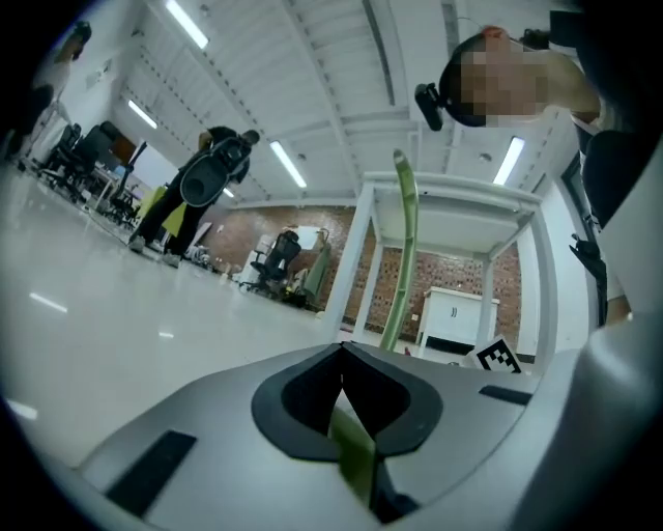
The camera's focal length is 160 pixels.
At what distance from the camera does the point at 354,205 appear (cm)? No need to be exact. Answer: about 347 cm
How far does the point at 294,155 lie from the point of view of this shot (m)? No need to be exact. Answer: about 3.01 m
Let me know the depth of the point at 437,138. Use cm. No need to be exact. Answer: about 181 cm
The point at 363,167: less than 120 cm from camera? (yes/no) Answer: no
